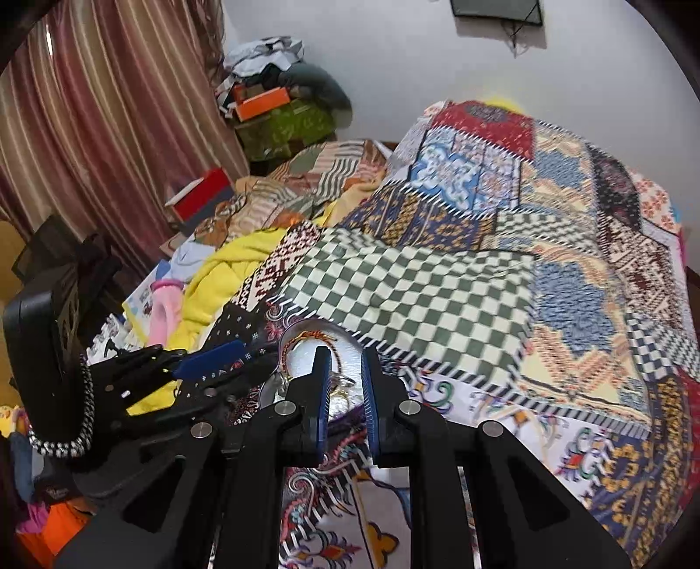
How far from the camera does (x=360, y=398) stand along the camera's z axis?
0.618ft

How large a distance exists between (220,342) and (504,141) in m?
0.631

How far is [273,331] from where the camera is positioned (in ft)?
0.868

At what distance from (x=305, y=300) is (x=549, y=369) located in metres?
0.241

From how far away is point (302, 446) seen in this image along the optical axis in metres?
0.067

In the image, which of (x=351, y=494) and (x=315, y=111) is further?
(x=315, y=111)

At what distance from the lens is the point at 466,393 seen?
0.173 metres

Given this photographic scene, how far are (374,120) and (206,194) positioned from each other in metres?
1.040

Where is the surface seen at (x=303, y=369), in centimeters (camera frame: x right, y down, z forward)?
(-3.1, 6.6, 21.7)

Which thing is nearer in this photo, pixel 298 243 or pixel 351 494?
pixel 351 494

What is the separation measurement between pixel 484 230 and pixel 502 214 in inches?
2.43

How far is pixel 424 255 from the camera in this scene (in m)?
0.281

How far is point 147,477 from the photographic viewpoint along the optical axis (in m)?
0.043

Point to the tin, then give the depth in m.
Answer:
(305, 326), 0.239 m

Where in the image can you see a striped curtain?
(110,131)

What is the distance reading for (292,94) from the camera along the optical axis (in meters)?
1.142

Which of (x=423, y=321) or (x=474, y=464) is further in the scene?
(x=423, y=321)

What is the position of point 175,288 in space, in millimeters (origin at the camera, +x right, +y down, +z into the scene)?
(-389, -2, 552)

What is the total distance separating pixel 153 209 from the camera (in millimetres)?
1266
